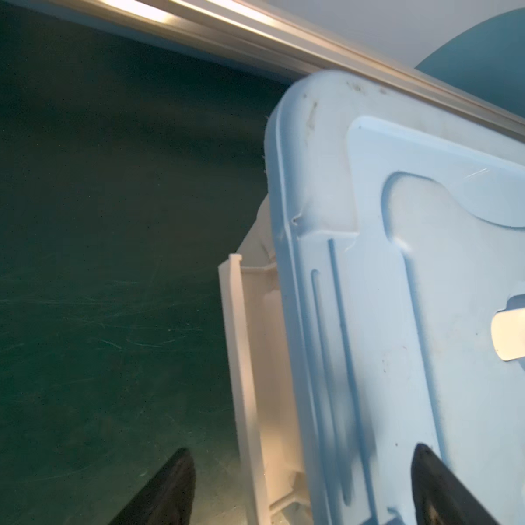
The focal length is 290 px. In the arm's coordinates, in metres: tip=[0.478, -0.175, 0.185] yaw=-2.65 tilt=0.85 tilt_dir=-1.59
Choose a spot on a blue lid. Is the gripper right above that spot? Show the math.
Blue lid: pixel (435, 226)
Where the gripper would land: (197, 394)
Gap right in the picture ≈ 0.075 m
Gap up in the picture ≈ 0.085 m
Picture right, in the arm's axes = (cos(yaw), sin(yaw)) = (cos(-2.65), sin(-2.65)) = (-0.882, -0.472)
Picture up, in the arm's axes = (-sin(yaw), cos(yaw)) = (0.472, -0.882)
Move = gap right × picture right + gap up × picture up = 0.075 × (-0.882, -0.472) + 0.085 × (0.472, -0.882) = (-0.026, -0.110) m
Target = tip + move = (0.478, -0.175) + (-0.026, -0.110) = (0.452, -0.285) m
Length of the move = √((-0.026)² + (-0.110)²) = 0.113 m
Lined up (within 0.02 m)? 0.113 ≥ 0.02, so no
